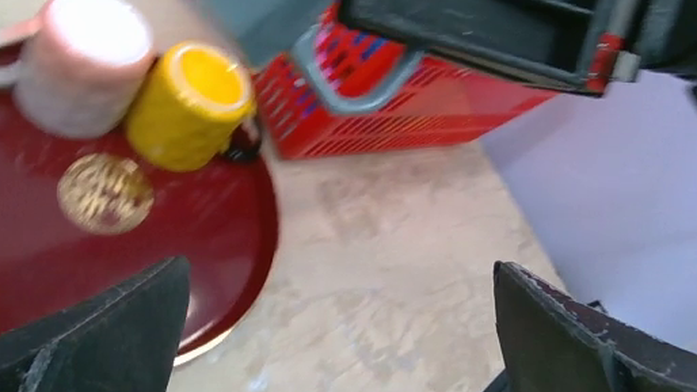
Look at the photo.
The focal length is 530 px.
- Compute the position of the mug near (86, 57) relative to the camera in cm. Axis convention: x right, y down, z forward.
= [-20.2, -8.8, 37.6]
